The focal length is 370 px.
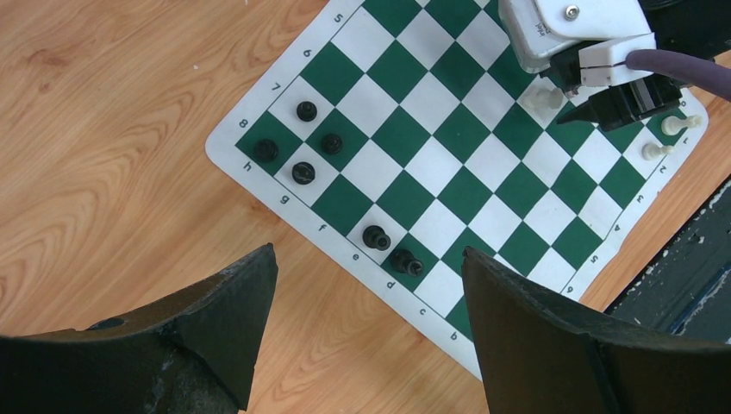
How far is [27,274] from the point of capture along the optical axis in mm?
265

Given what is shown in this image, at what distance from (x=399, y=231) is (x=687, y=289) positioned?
0.989 ft

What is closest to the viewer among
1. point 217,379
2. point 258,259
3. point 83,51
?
point 217,379

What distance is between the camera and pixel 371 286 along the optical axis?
30.9 cm

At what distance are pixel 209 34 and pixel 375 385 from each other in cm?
31.0

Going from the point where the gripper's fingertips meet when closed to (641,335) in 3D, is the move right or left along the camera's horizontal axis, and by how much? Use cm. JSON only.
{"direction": "right", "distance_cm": 5.2}

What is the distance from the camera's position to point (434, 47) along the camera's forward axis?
0.309 metres

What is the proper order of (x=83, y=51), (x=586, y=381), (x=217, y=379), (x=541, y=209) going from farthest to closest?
(x=541, y=209)
(x=83, y=51)
(x=217, y=379)
(x=586, y=381)

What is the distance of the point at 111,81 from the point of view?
269 mm

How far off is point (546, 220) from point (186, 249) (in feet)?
0.992

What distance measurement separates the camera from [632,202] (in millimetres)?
348

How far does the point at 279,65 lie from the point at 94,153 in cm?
15.0

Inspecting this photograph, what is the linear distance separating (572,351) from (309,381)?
0.275 metres

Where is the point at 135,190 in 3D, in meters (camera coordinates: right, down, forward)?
(-0.176, -0.015, 0.275)

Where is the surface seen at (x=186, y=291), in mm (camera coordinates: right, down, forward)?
(-48, 21, 97)

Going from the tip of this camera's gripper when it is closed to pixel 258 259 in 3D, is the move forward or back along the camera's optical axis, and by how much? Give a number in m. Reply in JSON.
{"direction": "back", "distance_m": 0.025}

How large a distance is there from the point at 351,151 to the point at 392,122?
0.042 meters

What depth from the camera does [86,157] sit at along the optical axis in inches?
10.57

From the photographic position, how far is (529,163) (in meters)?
0.327

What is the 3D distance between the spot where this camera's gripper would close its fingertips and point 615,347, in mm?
99

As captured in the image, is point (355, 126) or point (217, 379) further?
point (355, 126)

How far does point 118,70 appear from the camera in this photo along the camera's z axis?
0.269 meters

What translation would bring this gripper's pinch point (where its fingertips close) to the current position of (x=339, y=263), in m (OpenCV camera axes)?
(-0.025, 0.025, 0.154)

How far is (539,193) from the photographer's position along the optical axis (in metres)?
0.330

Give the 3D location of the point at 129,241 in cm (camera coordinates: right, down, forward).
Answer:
(-18.1, 2.3, 27.6)

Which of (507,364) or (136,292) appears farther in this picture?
(136,292)
